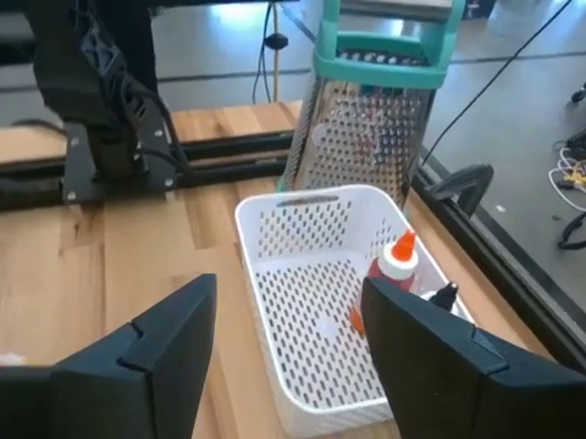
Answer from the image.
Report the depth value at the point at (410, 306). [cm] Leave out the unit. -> 8.5
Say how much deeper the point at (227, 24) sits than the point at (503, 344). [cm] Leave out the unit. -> 306.6
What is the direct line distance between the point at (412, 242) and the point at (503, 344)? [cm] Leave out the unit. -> 23.5
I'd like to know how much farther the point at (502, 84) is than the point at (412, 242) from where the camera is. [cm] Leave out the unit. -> 255.5
